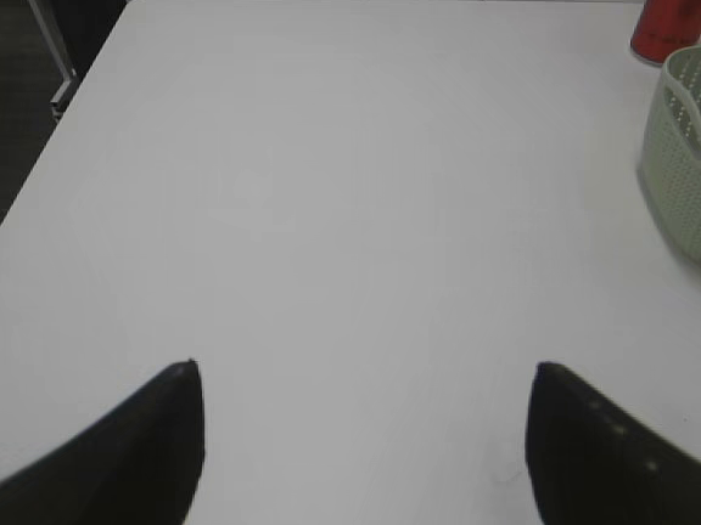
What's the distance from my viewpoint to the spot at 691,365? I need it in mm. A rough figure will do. 365
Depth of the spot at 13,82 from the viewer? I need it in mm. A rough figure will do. 1764
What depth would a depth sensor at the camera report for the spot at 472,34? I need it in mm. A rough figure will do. 579
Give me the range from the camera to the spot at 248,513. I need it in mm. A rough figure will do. 309
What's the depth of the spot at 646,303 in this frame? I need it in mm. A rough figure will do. 390
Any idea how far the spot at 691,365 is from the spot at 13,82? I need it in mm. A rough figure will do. 1933
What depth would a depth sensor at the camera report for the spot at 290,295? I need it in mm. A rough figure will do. 389
